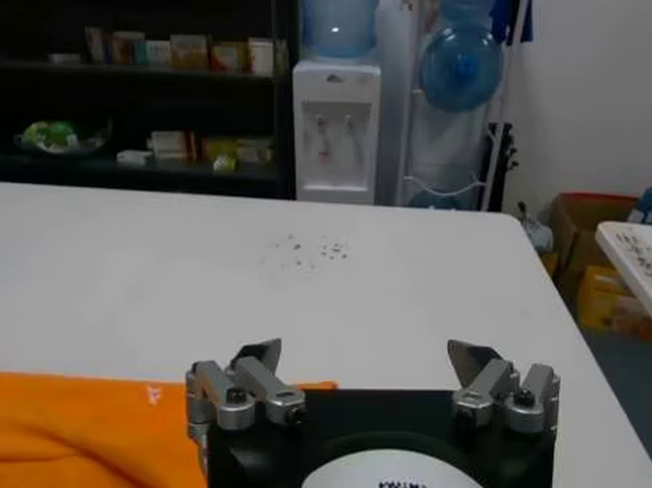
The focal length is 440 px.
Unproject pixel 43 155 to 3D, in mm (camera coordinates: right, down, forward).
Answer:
(-1176, -367, 1849)

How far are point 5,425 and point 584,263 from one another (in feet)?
6.01

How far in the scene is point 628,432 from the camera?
34.3cm

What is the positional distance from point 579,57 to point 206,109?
153.8 centimetres

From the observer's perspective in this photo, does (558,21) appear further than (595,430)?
Yes

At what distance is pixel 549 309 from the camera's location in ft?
1.59

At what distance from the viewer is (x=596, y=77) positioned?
1.68 meters

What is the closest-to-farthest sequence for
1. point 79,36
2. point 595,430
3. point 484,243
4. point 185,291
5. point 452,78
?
1. point 595,430
2. point 185,291
3. point 484,243
4. point 452,78
5. point 79,36

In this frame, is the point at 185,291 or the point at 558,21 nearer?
the point at 185,291

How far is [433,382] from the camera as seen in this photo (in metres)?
0.40

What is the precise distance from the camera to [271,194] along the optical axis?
1.81 meters

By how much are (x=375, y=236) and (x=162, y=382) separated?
1.147ft

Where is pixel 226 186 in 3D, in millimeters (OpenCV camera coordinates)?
(-415, -241, 1838)

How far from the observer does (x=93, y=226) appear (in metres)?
0.66

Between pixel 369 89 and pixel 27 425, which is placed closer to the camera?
pixel 27 425

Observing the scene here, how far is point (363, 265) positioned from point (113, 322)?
0.976 ft

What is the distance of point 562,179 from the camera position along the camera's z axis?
189.2 cm

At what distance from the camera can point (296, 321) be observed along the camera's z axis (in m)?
0.47

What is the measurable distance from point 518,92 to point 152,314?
5.709 feet

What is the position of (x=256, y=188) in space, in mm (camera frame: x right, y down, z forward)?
(-285, -228, 1821)

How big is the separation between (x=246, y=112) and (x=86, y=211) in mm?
1289

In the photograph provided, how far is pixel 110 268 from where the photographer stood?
0.56m

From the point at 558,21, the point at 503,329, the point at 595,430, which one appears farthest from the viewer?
the point at 558,21
